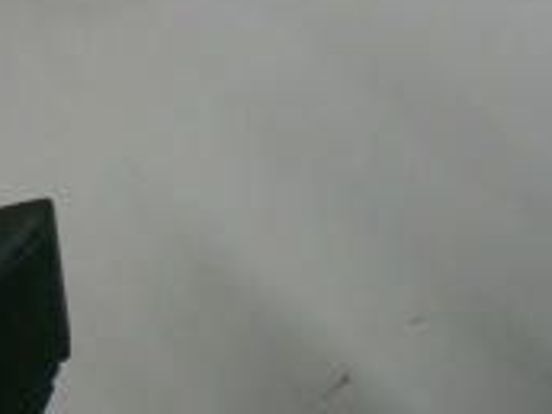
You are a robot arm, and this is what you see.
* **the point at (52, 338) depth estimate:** 0.084 m
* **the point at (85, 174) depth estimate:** 0.157 m
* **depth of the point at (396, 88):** 0.152 m
